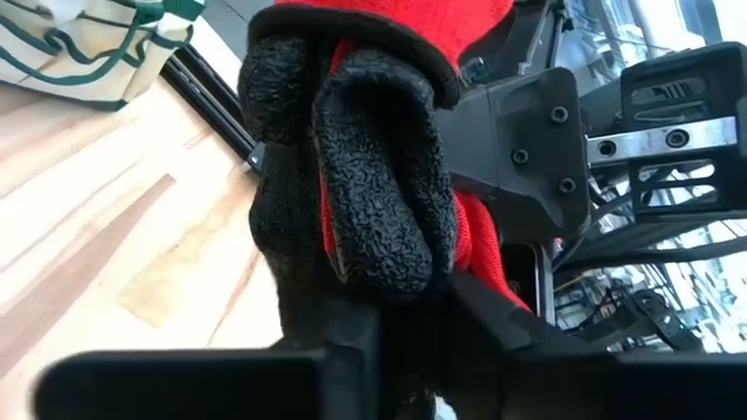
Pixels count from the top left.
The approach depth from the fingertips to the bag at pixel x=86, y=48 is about 22.1 cm.
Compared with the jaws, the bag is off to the left.
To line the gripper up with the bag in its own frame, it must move 7.7 cm up.
